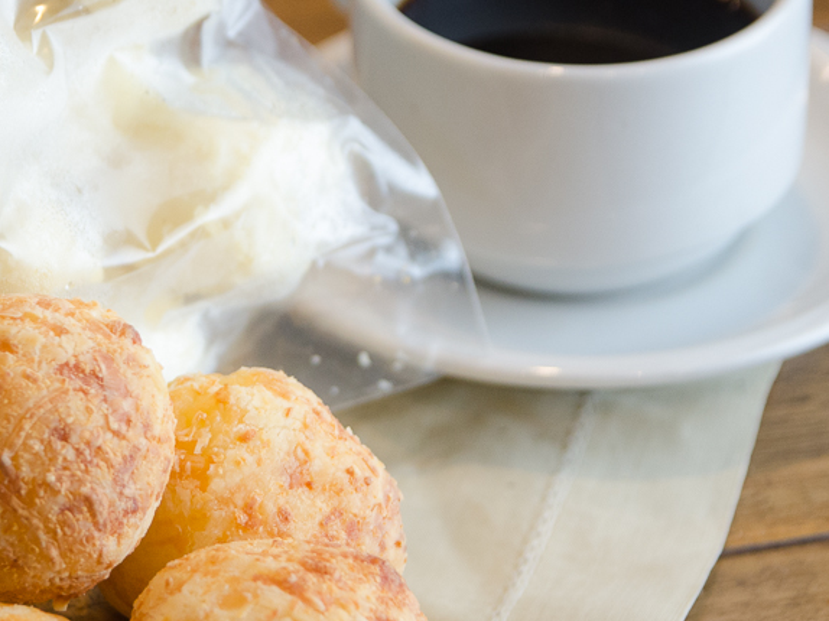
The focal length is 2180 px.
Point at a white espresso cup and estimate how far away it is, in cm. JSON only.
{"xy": [582, 124], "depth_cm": 30.8}
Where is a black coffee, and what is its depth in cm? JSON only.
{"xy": [578, 5], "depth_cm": 34.0}
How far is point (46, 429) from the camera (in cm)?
24.6
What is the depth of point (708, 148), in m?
0.313
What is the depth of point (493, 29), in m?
0.336
